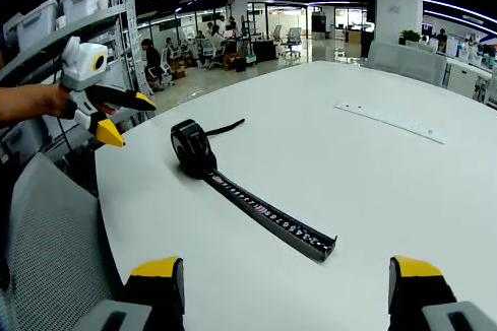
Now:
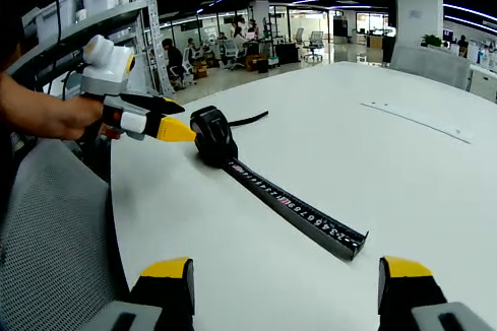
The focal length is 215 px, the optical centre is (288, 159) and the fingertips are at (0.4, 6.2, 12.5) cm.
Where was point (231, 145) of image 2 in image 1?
[210, 157]
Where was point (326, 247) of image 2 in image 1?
[300, 250]
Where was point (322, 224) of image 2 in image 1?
[296, 230]
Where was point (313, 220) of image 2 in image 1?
[287, 227]
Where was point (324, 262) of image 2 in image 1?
[299, 264]
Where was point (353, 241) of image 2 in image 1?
[323, 244]
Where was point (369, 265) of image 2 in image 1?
[342, 266]
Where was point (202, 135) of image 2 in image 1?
[183, 148]
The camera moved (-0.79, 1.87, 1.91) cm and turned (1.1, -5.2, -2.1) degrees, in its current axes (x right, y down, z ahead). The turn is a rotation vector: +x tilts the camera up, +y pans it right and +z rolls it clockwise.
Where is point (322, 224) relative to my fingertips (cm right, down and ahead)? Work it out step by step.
Match in image 1: (296, 230)
Lens distortion: small
Corrected for the turn = (296, 230) rotated by (-1.1, 5.2, 2.1) degrees = (313, 236)
Parallax in y = 236 - 224 = 12 px
Pixels from centre = 236 - 159 = 77 px
Depth = (focal length * move down - pixels from centre * move ahead) / parallax = (215 * 1.87 - 77 * 1.91) / 12 = (402.05 - 147.07) / 12 = 254.98 / 12 = 21.2 cm
Right of the camera ≈ 3.6 cm
Down from the camera ≈ 6.7 cm
From the fingertips = (right, down, depth) - fingertips = (3.6, 6.7, 21.2) - (0.4, 6.2, 12.5) = (3.2, 0.5, 8.7) cm
Is that point where the fingertips would close? no
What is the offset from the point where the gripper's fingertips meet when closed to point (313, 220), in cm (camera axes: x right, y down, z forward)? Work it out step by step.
Match in image 1: (287, 227)
Lens distortion: small
Corrected for the turn = (287, 227) rotated by (-1.1, 5.2, 2.1) degrees = (304, 232)
Parallax in y = 232 - 220 = 12 px
Pixels from centre = 232 - 159 = 73 px
Depth = (focal length * move down - pixels from centre * move ahead) / parallax = (215 * 1.87 - 73 * 1.91) / 12 = (402.05 - 139.43) / 12 = 262.62 / 12 = 21.9 cm
Right of the camera ≈ 2.7 cm
Down from the camera ≈ 6.4 cm
From the fingertips = (right, down, depth) - fingertips = (2.7, 6.4, 21.9) - (0.4, 6.2, 12.5) = (2.3, 0.2, 9.4) cm
Is that point where the fingertips would close? no
